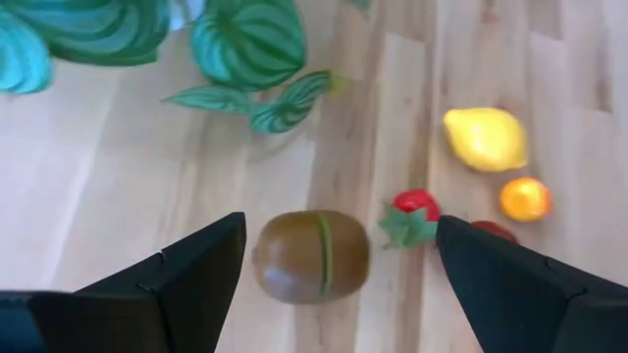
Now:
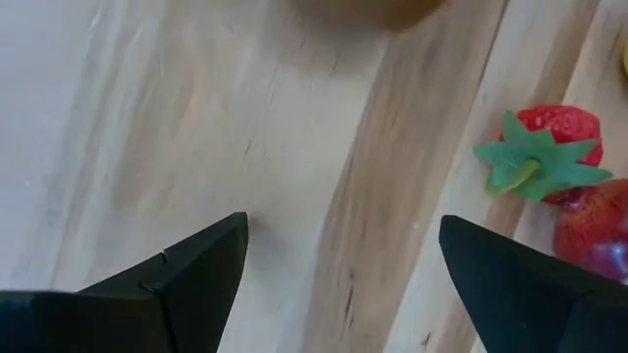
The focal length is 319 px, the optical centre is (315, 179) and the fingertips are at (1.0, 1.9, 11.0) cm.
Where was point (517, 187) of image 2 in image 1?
[403, 241]
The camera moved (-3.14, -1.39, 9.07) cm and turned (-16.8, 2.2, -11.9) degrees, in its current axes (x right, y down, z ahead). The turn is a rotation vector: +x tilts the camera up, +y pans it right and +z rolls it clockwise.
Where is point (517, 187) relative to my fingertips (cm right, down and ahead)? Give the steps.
Match in image 1: (403, 241)
Lens distortion: small
Without the rotation = (403, 241) rotated by (16.8, -2.2, 11.9) degrees = (384, 162)
Shift in x = 384 - 517 = -133 px
Pixels from centre = 384 - 315 = 69 px
Depth = (focal length * move right - pixels from centre * move ahead) / shift = (319 * (-3.14) - 69 * 9.07) / (-133) = (-1001.66 - 625.83) / (-133) = -1627.49 / (-133) = 12.2 cm
Right of the camera = (x - centre x) * depth / focal length = (517 - 315) * 12.2 / 319 = 7.7 cm
Down from the camera = (y - centre y) * depth / focal length = (187 - 179) * 12.2 / 319 = 0.3 cm
Offset = (right, down, depth) - fingertips = (7.7, 0.3, 12.2) - (1.0, 1.9, 11.0) = (6.7, -1.6, 1.2) cm
If I closed now, would that point be between the fingertips? no
